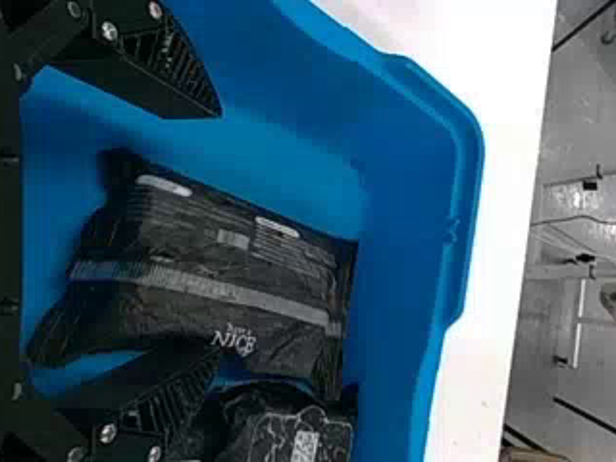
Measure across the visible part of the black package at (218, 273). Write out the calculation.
True size ≈ 13.3 cm
Edges: (76, 257), (350, 289)
Size in pixels = √((350 - 76)² + (289 - 257)²) = 276 px
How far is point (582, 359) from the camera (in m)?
2.13
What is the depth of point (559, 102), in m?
2.11
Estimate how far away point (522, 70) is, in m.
0.43
